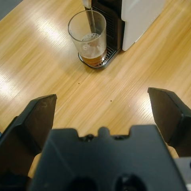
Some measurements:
[request] Verify: pixel <15, 55> has smaller depth from the camera than the coffee at <91, 60>.
[reply] No
[request] Estimate depth: pixel <96, 56>. Give it in metres.
[reply] 0.267
[request] Pixel <77, 80> from the coffee at <91, 60>, distance? Give it in metres.
[reply] 0.070
[request] How far into the scene is pixel <77, 80>, counting from the camera? Give it in metres.
[reply] 0.320
[request] Along the viewing direction, how far away is pixel <44, 8>? Give it in metres.
[reply] 0.411
